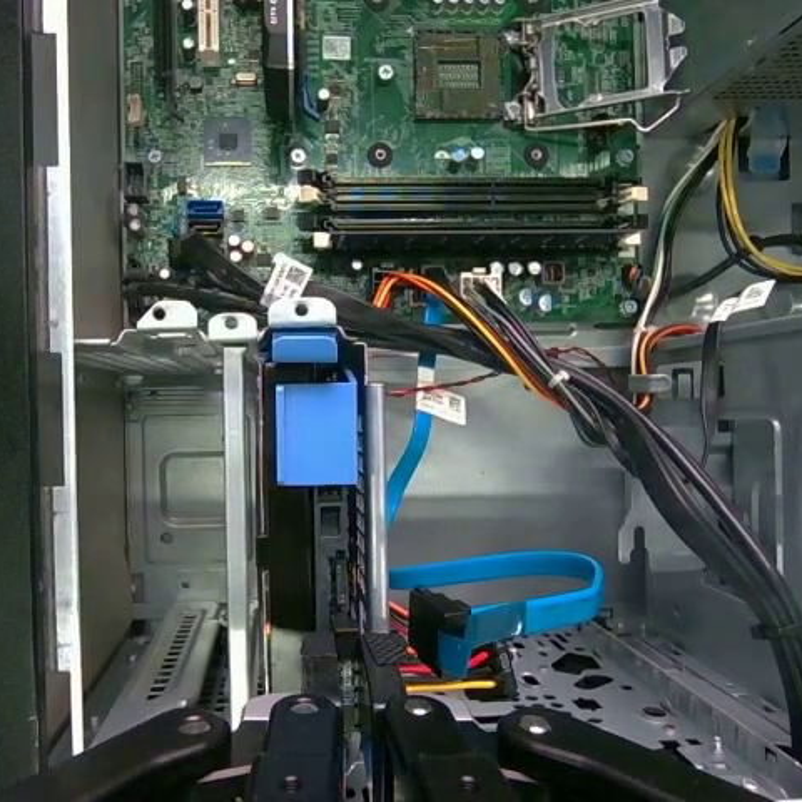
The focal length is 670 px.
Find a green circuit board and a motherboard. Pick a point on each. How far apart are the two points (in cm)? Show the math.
Green circuit board: pixel (368, 50), depth ≈ 31.5 cm
Motherboard: pixel (346, 137), depth ≈ 31.4 cm
Offset in the image plane ≈ 4.4 cm
Depth offset = 31.5 - 31.4 = 0.1 cm
Distance = sqrt(offset in the image plane^2 + depth offset^2) = sqrt(4.4^2 + 0.1^2) = 4.4 cm
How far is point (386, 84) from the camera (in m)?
0.314
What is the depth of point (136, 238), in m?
0.305
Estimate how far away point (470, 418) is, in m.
0.336
